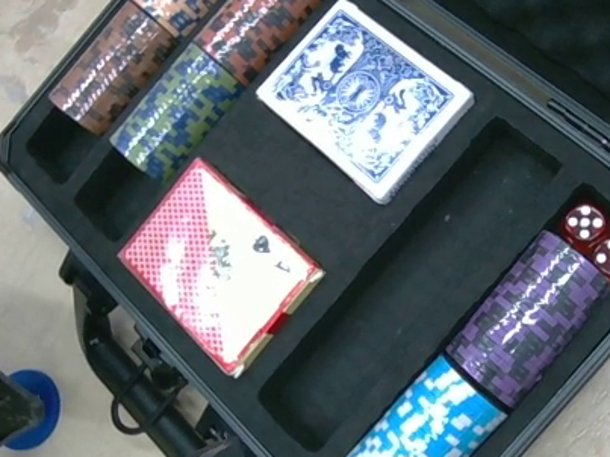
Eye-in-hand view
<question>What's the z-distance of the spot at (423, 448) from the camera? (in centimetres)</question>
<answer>26.0</answer>
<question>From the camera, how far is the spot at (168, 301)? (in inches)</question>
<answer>13.2</answer>
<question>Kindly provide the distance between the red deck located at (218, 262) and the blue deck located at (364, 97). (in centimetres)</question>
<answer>10.5</answer>
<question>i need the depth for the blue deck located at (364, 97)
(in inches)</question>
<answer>12.6</answer>
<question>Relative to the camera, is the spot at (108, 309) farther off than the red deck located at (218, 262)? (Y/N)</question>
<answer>Y</answer>
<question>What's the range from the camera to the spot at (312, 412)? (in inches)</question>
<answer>12.6</answer>
